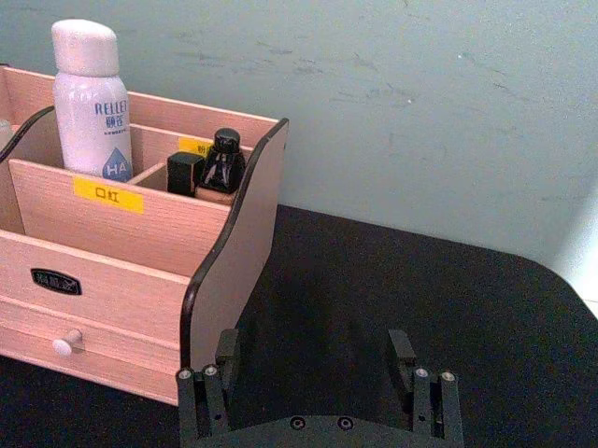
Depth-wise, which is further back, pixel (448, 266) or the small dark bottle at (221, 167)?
pixel (448, 266)

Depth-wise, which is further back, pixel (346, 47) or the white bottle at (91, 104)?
pixel (346, 47)

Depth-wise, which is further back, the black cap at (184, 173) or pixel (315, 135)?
pixel (315, 135)

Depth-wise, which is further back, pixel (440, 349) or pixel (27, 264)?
pixel (440, 349)

